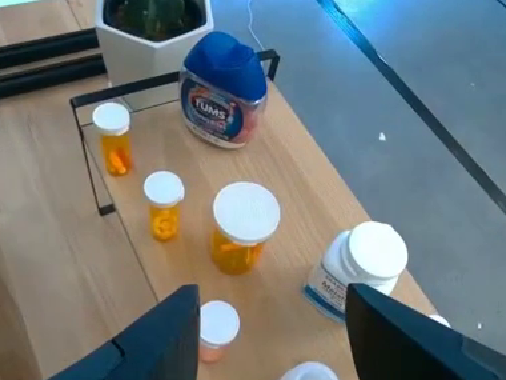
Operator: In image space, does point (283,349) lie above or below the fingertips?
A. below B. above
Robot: A
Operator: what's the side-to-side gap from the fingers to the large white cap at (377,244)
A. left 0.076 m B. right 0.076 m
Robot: B
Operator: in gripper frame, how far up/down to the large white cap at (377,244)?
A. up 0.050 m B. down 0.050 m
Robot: B
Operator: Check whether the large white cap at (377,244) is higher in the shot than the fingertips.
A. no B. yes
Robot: B
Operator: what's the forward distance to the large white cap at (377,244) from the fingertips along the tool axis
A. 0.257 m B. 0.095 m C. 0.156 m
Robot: C
